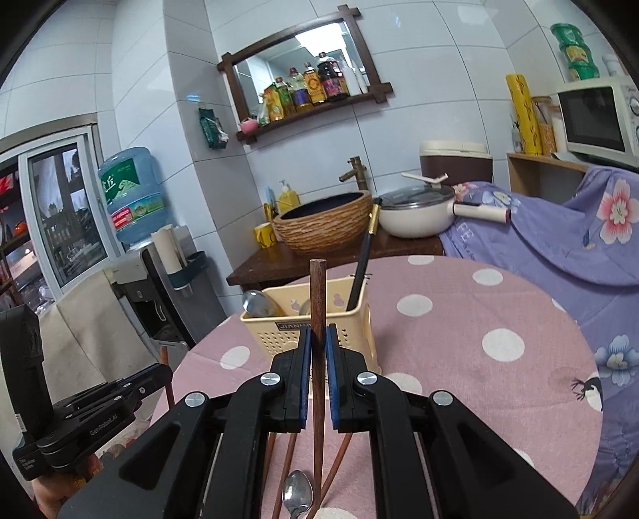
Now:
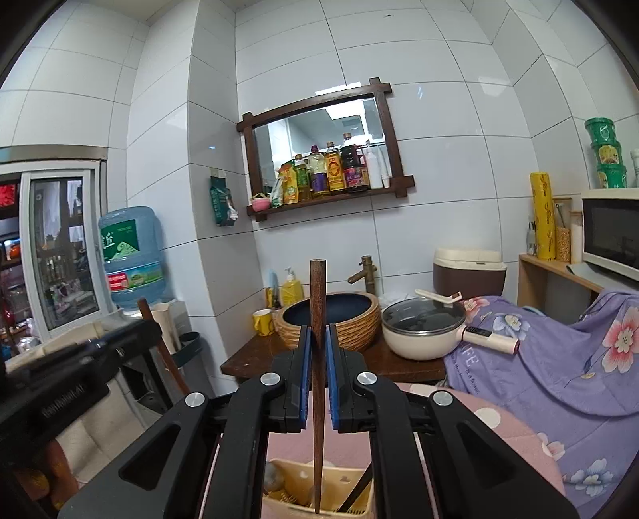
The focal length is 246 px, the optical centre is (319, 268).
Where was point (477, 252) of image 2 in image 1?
[461, 142]
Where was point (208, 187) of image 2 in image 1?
[198, 118]
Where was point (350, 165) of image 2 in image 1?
[327, 78]
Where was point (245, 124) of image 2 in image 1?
[225, 63]
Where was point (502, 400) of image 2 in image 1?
[503, 268]
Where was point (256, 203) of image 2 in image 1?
[245, 125]
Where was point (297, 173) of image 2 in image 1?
[280, 93]
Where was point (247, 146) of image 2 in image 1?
[230, 81]
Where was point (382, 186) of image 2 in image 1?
[360, 92]
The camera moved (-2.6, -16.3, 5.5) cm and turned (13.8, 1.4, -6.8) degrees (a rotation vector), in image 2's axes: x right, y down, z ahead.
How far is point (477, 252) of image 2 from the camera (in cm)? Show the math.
In image 1: (461, 142)
Lens distortion: too large to triangulate
Estimated depth ~ 76.7 cm
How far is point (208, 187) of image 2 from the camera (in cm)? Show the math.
In image 1: (198, 118)
Lens distortion: too large to triangulate
Estimated depth ~ 88.2 cm
